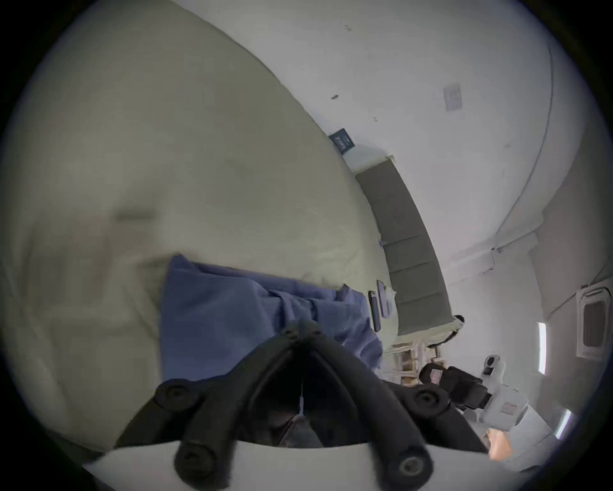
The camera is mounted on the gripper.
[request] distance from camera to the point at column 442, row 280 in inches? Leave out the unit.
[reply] 28.5
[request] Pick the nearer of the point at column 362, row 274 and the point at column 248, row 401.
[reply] point at column 248, row 401
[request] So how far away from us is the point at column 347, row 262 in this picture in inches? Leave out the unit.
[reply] 19.6
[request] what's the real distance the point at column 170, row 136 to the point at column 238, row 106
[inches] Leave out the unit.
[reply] 8.4
